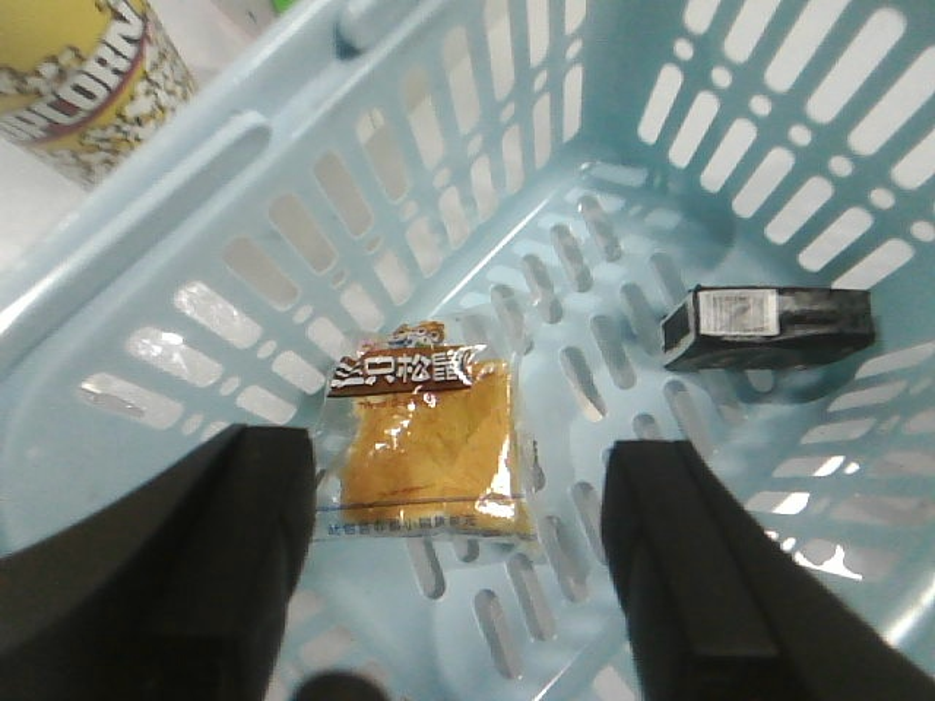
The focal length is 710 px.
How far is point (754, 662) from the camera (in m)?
0.071
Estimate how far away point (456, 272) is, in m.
0.359
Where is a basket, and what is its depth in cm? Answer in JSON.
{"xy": [560, 164], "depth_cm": 36.3}
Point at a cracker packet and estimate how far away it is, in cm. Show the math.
Location: (424, 456)
Endpoints: (425, 322), (425, 535)
Size in pixels = 535 - 322 = 213 px
Physical size ≈ 8.7 cm
Depth = focal length * physical size / size in pixels = 710 * 8.7 / 213 = 29.0 cm
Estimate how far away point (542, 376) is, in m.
0.347
